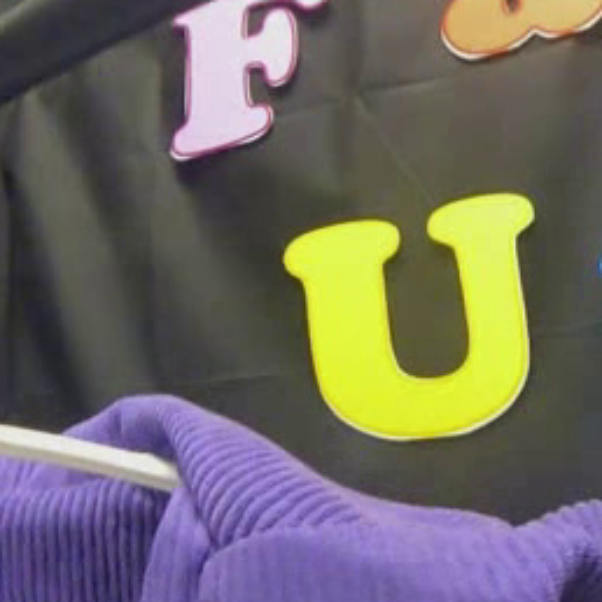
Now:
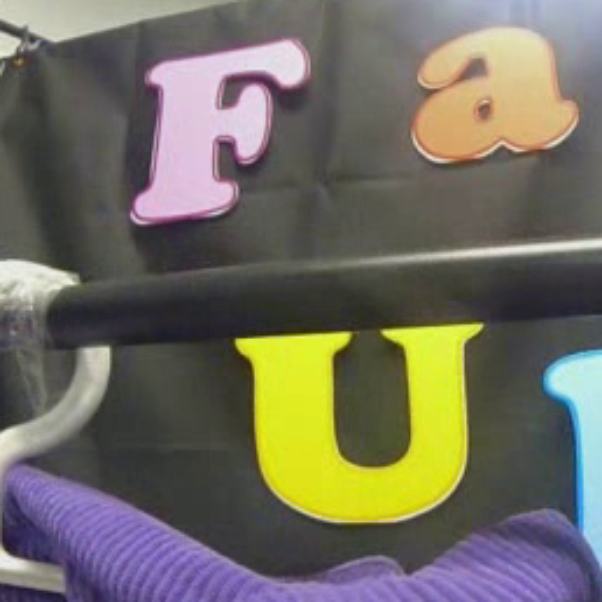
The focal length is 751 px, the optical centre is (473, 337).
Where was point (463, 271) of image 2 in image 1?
moved
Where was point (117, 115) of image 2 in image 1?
[150, 61]
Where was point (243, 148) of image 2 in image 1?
[273, 71]
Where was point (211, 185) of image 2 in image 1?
[245, 111]
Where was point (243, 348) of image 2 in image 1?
[292, 267]
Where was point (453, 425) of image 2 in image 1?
[512, 326]
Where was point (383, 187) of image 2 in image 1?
[419, 91]
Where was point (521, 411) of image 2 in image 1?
[581, 304]
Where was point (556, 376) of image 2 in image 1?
out of view
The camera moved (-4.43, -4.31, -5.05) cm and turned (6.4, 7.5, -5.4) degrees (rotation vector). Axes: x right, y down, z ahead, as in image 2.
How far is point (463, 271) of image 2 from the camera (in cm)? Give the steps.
In image 1: it moved, so can't triangulate
Estimated depth ≈ 16.5 cm
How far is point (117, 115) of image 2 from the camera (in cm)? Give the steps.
In image 1: (150, 61)
Lens distortion: too large to triangulate
Estimated depth ≈ 119.7 cm
